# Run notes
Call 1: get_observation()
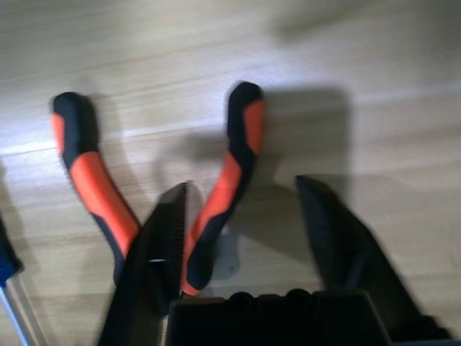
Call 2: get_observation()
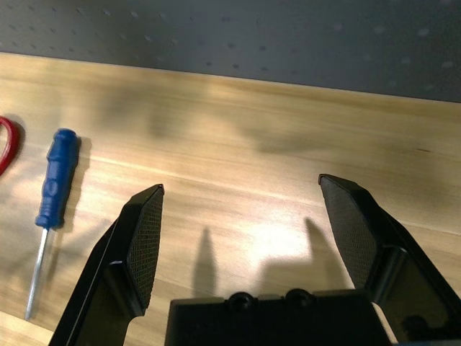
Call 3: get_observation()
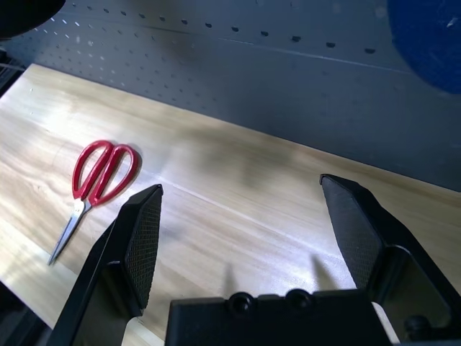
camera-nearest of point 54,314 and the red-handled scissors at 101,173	point 54,314
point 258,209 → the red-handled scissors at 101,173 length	193 mm
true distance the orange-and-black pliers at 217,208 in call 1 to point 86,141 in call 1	73 mm
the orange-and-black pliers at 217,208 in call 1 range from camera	135 mm
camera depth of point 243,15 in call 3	180 mm
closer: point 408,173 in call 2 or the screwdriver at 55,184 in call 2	point 408,173 in call 2
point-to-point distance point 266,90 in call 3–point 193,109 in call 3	132 mm
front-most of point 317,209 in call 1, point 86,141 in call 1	point 317,209 in call 1
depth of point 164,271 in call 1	85 mm
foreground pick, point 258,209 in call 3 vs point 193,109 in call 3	point 258,209 in call 3
